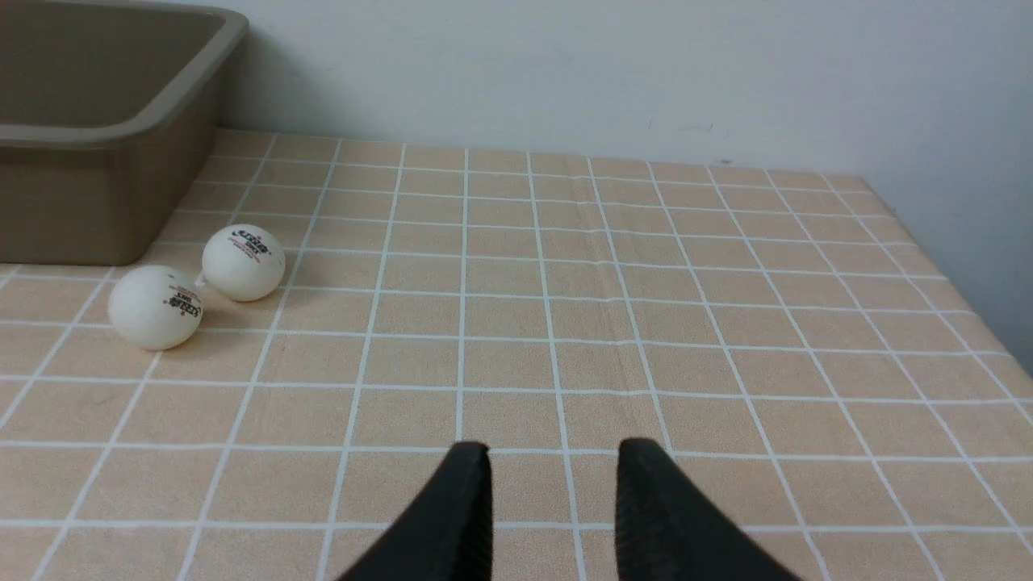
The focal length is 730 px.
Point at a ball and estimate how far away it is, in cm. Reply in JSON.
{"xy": [156, 309], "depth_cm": 33.6}
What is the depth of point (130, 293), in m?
0.336
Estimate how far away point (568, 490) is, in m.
0.308
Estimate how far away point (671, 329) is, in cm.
40.8
